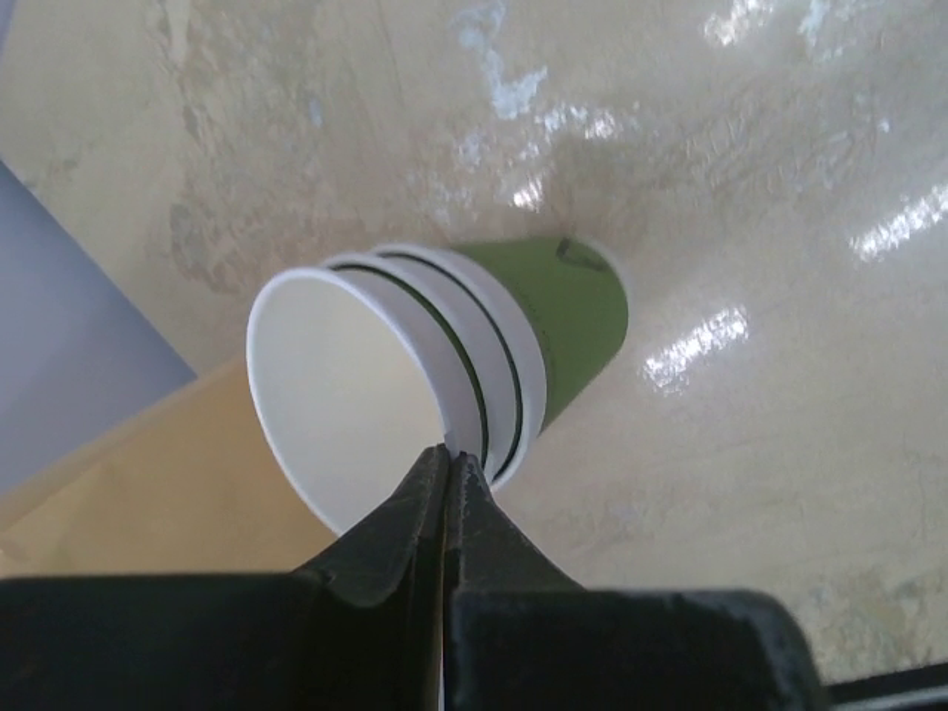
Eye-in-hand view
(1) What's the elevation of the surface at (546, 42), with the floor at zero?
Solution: 0.00 metres
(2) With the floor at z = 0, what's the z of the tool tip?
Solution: 0.20 metres
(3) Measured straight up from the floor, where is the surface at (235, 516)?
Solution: 0.19 metres
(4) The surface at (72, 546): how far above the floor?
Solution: 0.24 metres
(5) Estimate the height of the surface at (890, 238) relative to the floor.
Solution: 0.00 metres
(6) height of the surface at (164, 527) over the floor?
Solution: 0.21 metres
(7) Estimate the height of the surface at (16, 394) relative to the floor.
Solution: 0.10 metres
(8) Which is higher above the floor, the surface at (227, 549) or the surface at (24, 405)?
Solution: the surface at (227, 549)
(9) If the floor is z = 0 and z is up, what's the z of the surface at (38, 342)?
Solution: 0.06 metres
